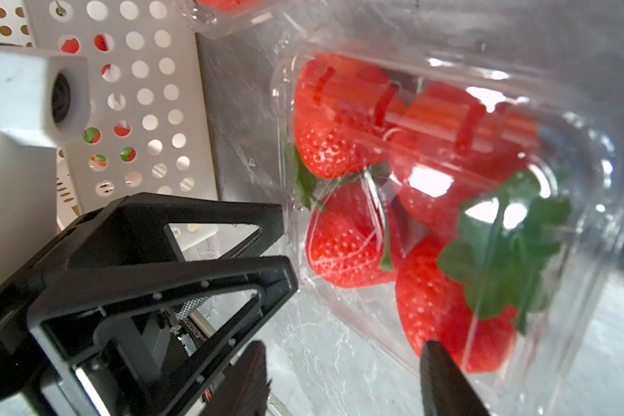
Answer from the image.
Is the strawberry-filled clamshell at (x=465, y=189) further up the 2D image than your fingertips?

yes

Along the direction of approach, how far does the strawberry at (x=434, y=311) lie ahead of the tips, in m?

around 0.014 m

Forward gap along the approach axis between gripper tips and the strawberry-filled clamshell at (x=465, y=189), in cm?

around 1.6 cm

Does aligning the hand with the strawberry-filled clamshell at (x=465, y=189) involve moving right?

yes

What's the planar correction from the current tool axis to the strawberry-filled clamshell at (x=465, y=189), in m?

0.031 m right, 0.040 m up

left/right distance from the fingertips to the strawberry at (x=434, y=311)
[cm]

2.6 cm right

